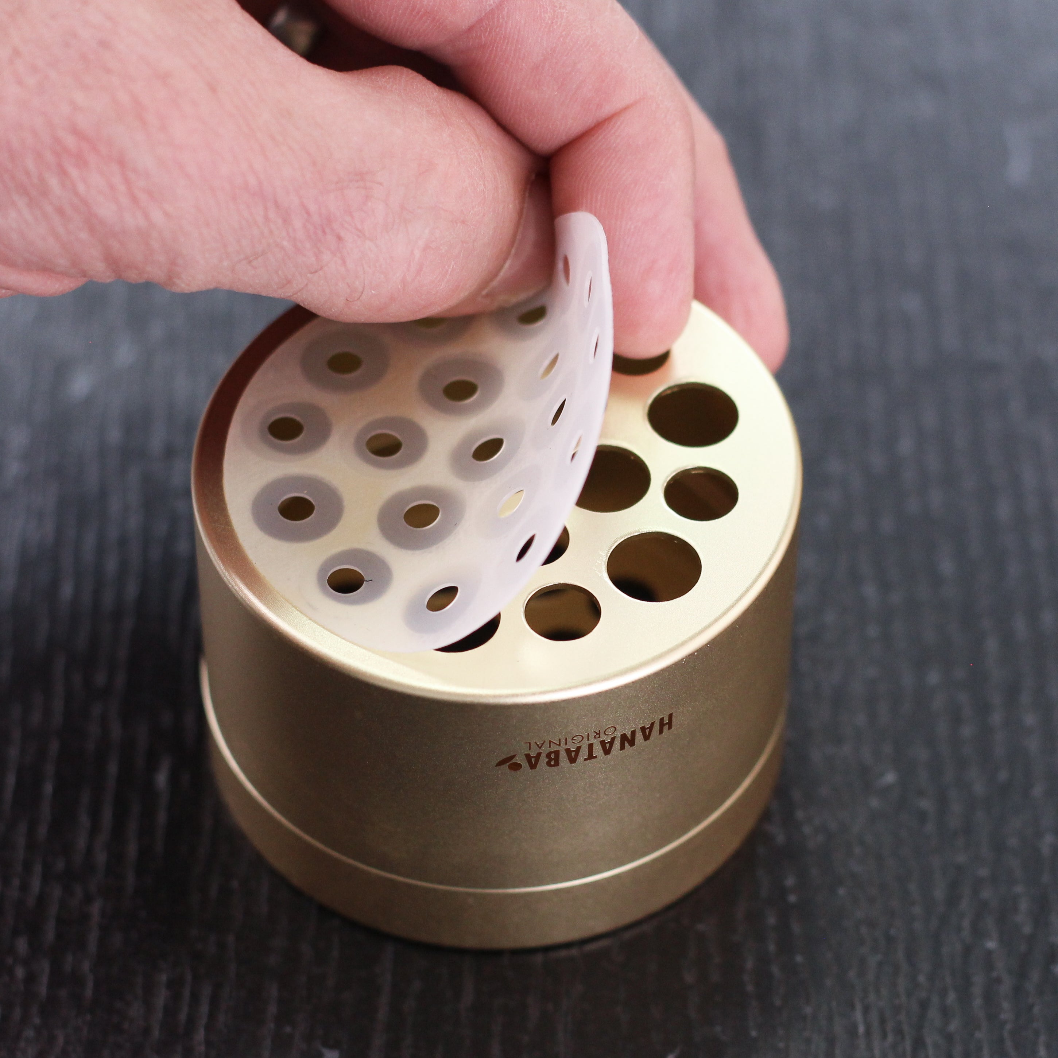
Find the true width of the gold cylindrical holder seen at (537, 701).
Around 6.7 cm across.
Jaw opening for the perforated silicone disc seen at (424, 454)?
Roughly 4.7 cm.
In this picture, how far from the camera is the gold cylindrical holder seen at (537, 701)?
Approximately 20.3 cm.
